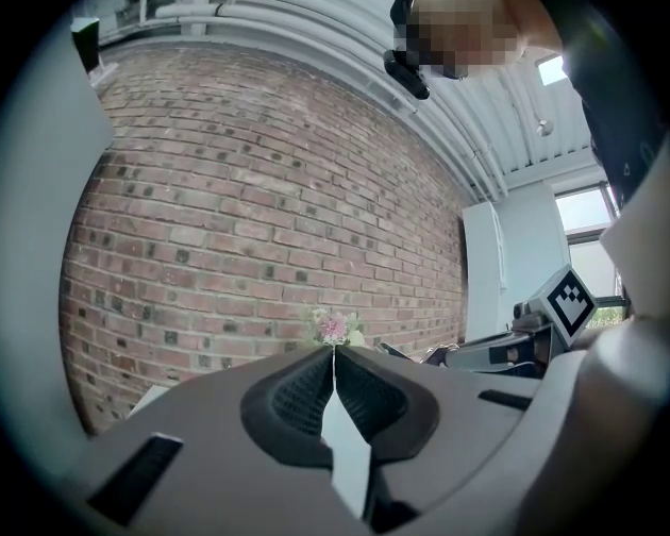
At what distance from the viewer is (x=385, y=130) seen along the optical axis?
2.948 ft

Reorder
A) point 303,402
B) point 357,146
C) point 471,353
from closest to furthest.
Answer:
1. point 303,402
2. point 471,353
3. point 357,146

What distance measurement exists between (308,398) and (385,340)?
72.9 centimetres

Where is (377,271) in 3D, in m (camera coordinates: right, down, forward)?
(0.187, 0.016, 0.702)

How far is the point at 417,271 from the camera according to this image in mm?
858

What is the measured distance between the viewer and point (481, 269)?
103.2cm

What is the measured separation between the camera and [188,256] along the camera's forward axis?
36.8 cm

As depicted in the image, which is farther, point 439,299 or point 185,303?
point 439,299

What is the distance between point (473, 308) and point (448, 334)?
29.2 cm

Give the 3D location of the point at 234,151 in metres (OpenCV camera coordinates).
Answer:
(-0.359, -0.420, 0.445)

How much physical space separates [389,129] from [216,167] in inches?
46.18

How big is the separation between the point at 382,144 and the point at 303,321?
109.7cm

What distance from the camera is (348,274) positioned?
626mm

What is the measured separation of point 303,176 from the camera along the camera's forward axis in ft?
1.867

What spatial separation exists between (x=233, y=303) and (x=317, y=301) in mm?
272

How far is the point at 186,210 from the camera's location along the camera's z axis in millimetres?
368

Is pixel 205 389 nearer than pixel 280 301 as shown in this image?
Yes

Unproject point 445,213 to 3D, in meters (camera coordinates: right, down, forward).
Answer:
(0.910, -0.453, 1.145)

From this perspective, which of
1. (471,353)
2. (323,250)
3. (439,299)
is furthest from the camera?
(439,299)

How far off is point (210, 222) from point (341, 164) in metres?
0.597

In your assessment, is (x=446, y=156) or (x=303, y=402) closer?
(x=303, y=402)

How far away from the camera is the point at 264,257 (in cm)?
47.8

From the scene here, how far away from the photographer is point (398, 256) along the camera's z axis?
783 mm
